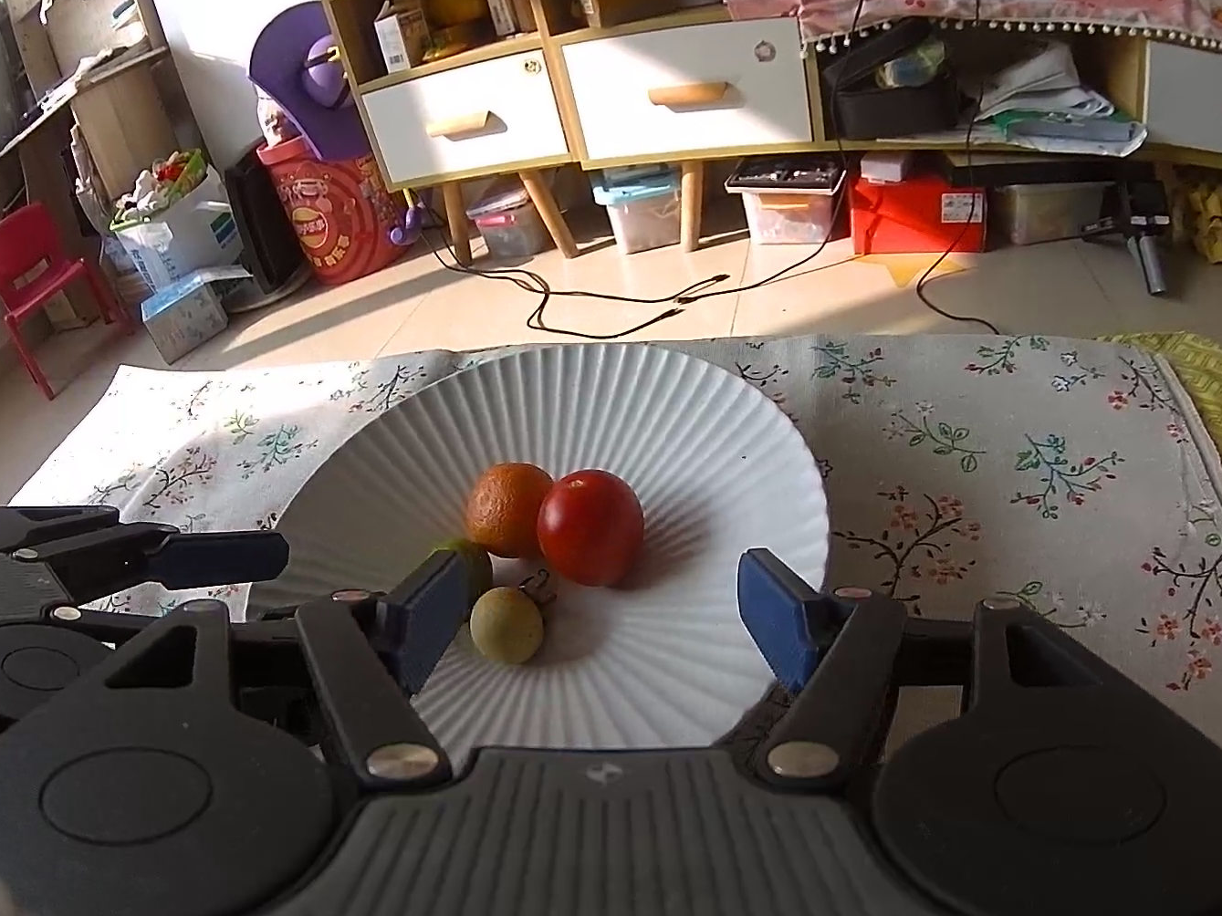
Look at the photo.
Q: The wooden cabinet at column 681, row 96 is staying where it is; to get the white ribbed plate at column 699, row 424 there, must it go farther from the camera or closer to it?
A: farther
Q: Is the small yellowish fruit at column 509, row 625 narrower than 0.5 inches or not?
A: no
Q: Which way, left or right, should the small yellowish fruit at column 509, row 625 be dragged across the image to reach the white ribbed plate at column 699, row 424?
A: right
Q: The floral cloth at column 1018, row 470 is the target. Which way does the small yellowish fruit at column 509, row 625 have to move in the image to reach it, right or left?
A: right
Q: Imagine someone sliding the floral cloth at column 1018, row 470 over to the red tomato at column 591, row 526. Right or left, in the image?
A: left
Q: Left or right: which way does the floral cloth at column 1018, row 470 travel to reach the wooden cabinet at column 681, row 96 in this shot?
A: left
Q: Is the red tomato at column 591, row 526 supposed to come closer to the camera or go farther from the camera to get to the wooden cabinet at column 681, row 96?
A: farther
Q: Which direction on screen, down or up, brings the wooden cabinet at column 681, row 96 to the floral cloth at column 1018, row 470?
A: down
